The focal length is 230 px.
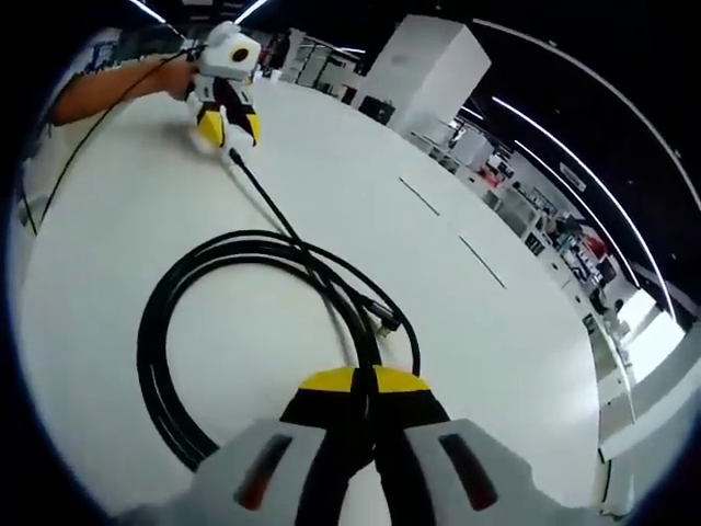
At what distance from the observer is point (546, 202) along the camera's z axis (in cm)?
437.0

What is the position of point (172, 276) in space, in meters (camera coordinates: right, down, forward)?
(-0.116, 0.006, 0.105)

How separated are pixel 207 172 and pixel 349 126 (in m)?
0.607

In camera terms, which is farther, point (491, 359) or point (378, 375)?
point (491, 359)

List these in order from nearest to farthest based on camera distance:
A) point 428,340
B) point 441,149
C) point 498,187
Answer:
point 428,340 < point 441,149 < point 498,187

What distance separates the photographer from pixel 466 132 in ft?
6.716

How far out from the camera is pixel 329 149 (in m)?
0.383

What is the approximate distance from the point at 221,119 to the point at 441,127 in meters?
2.878

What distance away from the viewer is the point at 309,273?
166 millimetres

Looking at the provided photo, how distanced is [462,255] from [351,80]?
13.922 feet

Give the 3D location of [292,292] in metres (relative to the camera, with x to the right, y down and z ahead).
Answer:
(-0.047, 0.016, 0.149)

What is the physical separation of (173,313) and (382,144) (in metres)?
0.716

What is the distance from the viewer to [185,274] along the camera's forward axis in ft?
0.372

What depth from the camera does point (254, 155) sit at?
252 mm

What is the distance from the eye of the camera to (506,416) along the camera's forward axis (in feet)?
0.493

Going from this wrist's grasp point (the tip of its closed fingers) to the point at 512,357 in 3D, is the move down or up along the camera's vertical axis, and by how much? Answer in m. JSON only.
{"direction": "down", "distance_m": 0.050}

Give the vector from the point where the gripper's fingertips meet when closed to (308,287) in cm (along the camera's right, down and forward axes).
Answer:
(-5.0, -4.1, 3.0)

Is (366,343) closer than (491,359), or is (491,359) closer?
(366,343)

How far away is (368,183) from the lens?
1.133 ft

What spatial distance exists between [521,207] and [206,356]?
2.145 metres

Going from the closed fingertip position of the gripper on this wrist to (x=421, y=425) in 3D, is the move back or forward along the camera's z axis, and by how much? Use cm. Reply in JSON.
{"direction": "back", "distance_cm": 6.8}

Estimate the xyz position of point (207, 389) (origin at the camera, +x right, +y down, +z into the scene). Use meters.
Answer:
(-0.076, 0.059, 0.082)

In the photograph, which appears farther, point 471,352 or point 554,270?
point 554,270

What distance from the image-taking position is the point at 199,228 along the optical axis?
142 mm

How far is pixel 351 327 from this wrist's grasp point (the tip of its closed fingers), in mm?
33

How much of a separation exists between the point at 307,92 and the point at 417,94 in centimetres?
196.3

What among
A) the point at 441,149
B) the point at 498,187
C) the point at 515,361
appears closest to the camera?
the point at 515,361
